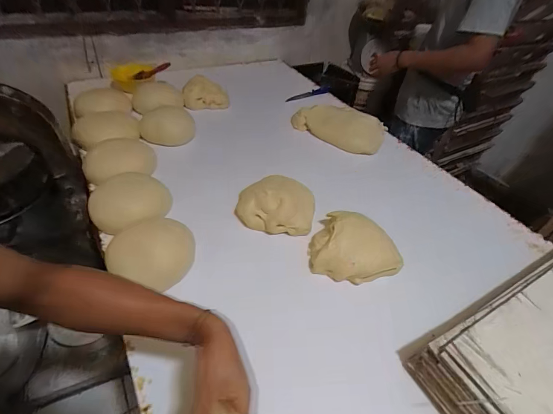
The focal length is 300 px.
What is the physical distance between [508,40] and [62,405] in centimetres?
272.1

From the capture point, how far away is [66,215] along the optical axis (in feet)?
2.618

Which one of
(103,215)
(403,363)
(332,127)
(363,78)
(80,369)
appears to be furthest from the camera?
(363,78)

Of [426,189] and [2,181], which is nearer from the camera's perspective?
[2,181]

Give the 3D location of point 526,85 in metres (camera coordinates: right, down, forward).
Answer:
(1.498, -0.726, 1.804)

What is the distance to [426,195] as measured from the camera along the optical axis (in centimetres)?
107.4

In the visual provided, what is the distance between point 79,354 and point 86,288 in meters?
1.088

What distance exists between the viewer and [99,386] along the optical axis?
112.1 cm

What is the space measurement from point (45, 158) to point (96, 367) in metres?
0.844

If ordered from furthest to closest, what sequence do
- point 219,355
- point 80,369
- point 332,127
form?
point 80,369 > point 332,127 > point 219,355

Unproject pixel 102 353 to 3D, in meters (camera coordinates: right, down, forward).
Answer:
(-0.680, 0.574, 1.179)

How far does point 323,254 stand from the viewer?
65.6 cm

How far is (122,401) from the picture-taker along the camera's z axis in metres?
1.097

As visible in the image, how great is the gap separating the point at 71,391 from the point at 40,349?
0.191 metres

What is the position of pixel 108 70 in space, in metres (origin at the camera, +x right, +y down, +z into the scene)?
(-0.614, -0.500, 1.099)

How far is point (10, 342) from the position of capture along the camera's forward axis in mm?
1055

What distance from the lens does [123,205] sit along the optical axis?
661 millimetres

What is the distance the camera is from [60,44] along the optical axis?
1.113m

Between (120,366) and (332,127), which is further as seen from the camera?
(120,366)

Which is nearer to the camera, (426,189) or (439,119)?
(426,189)

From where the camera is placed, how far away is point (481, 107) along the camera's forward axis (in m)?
1.924

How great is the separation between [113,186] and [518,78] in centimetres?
225.8

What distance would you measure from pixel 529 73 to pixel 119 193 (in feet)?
7.487
